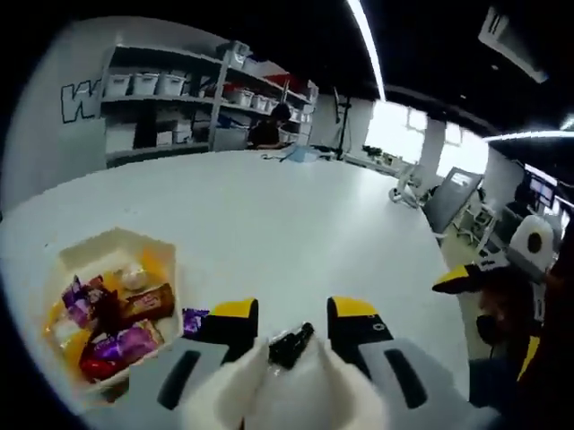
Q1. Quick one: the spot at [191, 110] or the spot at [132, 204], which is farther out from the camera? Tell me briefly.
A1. I'd go with the spot at [191, 110].

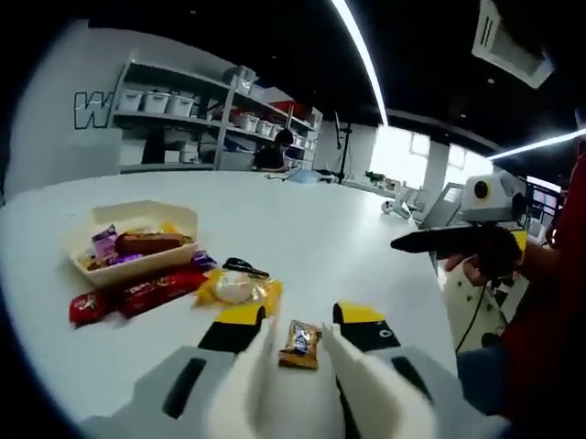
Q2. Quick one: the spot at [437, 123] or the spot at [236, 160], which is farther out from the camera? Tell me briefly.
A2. I'd go with the spot at [437, 123].

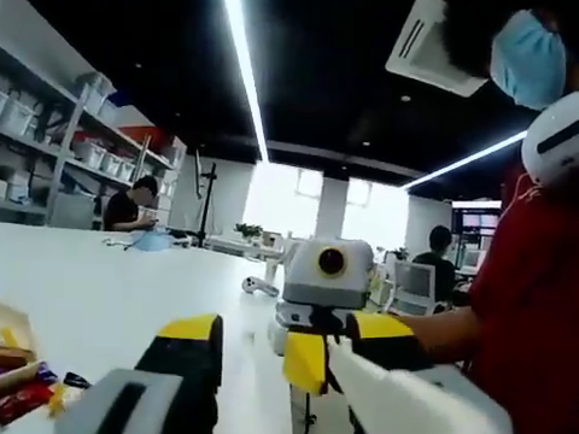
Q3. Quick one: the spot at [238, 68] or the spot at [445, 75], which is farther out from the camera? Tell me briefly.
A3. I'd go with the spot at [238, 68].

